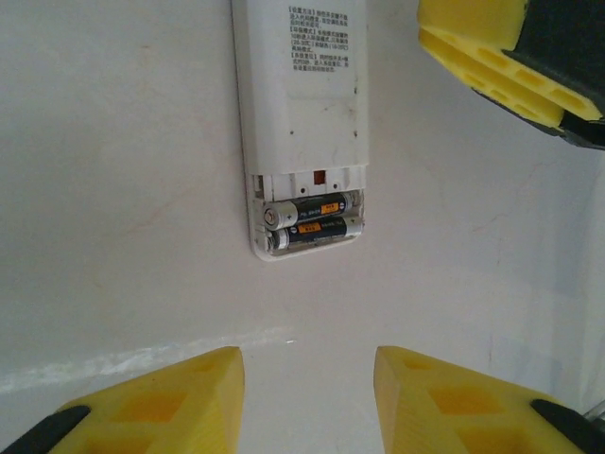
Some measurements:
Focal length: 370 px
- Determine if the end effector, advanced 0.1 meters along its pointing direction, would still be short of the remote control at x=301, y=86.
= no
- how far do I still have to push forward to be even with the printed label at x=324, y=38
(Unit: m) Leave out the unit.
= 0.085
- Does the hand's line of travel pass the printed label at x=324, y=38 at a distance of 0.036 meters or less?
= no
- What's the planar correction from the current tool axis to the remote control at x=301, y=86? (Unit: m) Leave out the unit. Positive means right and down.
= -0.003, -0.059
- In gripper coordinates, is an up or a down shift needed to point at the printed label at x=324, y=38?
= up
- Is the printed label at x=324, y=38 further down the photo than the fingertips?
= no
